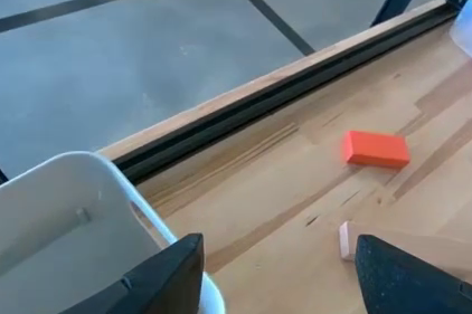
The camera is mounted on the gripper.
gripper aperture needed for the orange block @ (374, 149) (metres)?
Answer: Around 0.03 metres
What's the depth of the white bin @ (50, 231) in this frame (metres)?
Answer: Around 0.26 metres
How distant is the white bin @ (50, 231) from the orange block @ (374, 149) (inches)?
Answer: Around 11 inches
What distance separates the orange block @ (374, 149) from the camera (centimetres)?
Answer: Around 35 centimetres
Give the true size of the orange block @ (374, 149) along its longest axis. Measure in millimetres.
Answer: Around 65 millimetres
